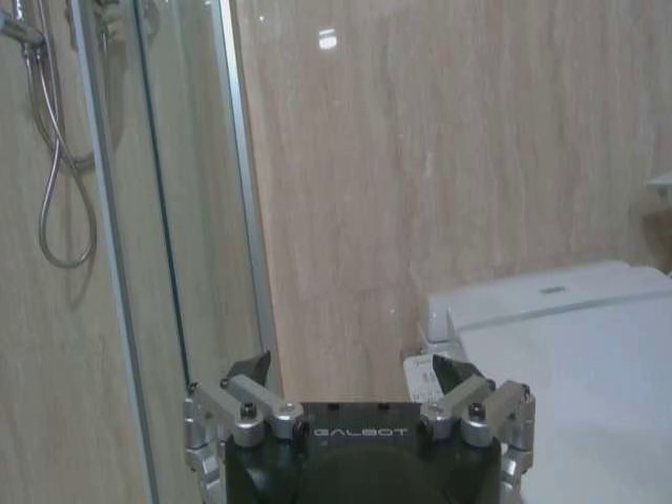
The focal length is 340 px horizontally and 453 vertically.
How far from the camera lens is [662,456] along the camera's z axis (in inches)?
16.56

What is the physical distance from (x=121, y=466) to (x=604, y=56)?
147.5 centimetres

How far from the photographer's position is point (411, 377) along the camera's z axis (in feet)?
2.07

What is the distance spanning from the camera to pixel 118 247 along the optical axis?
1.482 feet

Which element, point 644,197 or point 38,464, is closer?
point 644,197

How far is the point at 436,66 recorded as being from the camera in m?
0.86

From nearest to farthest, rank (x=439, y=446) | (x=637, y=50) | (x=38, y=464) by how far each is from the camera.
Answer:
(x=439, y=446)
(x=637, y=50)
(x=38, y=464)

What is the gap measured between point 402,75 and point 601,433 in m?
0.70

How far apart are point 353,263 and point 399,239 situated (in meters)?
0.13

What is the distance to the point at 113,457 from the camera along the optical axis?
2.983 ft

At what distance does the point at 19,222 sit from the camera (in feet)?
2.99

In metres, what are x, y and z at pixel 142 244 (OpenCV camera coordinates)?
(-0.498, -0.023, 0.863)

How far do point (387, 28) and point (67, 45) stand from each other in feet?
2.69

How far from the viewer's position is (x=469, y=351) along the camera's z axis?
547 mm

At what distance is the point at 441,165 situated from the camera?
87.3cm

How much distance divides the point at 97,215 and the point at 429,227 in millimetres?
875

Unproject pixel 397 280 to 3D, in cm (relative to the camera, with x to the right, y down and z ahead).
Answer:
(15.6, 4.8, 88.6)

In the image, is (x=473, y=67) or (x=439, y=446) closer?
(x=439, y=446)

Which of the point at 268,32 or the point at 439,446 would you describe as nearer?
the point at 439,446

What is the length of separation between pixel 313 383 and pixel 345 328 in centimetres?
14.0

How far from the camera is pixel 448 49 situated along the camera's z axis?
0.86 m

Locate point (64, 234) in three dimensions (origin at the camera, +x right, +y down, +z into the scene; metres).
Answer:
(-0.727, -0.043, 0.899)

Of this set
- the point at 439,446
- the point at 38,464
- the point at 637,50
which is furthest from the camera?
the point at 38,464
